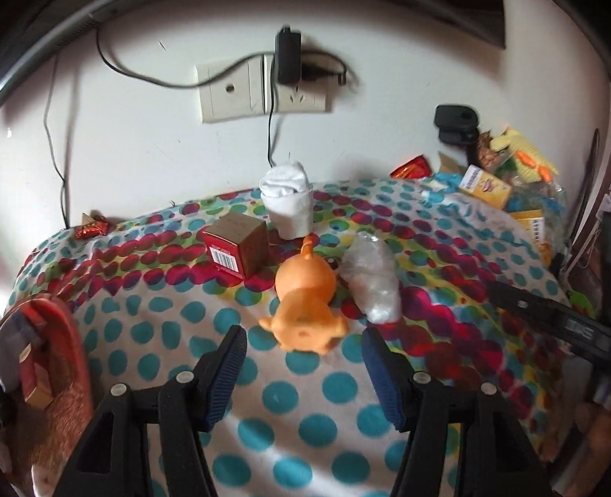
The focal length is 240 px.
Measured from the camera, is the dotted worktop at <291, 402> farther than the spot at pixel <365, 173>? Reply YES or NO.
NO
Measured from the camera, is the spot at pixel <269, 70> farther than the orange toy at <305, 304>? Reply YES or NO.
YES
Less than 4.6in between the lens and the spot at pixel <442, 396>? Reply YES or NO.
YES
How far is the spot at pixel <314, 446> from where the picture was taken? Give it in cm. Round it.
11cm
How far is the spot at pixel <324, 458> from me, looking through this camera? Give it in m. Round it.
0.11m
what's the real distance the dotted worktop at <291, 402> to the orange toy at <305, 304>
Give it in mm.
70mm
